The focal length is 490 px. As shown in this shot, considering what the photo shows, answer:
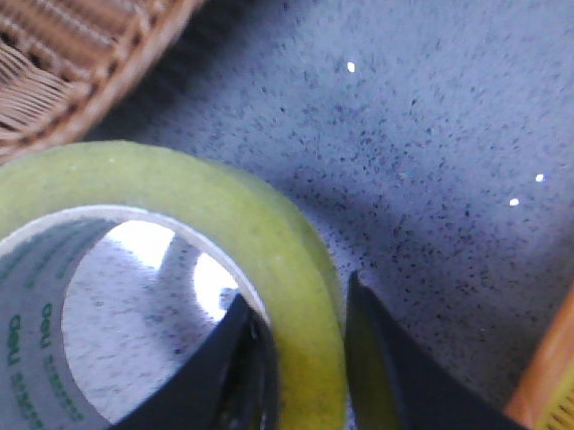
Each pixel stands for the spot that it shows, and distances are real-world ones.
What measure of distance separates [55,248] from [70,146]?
3.7 cm

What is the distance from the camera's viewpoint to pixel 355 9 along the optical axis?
0.249 m

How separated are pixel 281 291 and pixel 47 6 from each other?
211 mm

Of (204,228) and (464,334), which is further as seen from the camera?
(464,334)

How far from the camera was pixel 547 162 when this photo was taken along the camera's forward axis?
240 mm

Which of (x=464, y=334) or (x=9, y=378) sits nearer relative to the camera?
(x=9, y=378)

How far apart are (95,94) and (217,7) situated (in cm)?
9.9

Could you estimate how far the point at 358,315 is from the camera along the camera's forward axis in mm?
101

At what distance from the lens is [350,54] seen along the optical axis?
0.811 ft

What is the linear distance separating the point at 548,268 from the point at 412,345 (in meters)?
0.181

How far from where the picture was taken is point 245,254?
0.356 ft

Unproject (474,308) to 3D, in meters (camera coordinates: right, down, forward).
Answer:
(0.089, 0.044, 0.237)

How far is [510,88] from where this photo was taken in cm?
24.3

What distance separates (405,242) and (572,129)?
9.9 centimetres

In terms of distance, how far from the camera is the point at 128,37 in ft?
0.605

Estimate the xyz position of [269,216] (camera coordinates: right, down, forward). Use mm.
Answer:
(-4, 0, 109)

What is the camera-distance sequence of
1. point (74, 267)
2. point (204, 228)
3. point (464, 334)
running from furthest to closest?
point (464, 334) → point (74, 267) → point (204, 228)

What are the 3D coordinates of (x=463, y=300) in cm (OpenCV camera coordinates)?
(8.4, 4.1, 23.7)

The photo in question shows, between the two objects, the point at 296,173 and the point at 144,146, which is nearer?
the point at 144,146

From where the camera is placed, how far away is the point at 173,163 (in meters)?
0.110

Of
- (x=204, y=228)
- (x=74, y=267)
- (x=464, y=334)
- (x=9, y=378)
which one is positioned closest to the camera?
(x=204, y=228)

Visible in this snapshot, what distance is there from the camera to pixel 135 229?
24.6 cm

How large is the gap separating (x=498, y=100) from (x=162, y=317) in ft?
0.644
